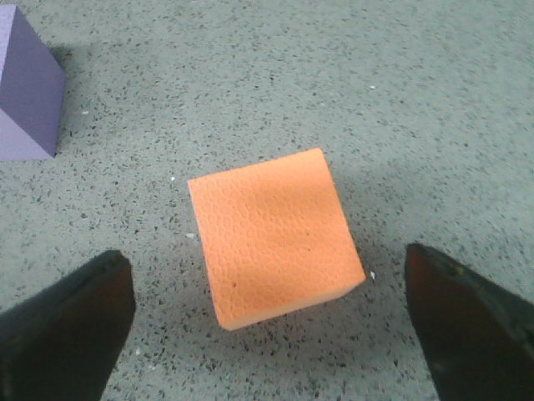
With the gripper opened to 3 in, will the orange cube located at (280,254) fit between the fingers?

Yes.

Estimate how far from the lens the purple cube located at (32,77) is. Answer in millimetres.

214 mm.

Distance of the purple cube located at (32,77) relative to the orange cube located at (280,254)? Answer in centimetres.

16.1 cm.

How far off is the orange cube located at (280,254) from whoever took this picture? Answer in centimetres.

15.9 cm.

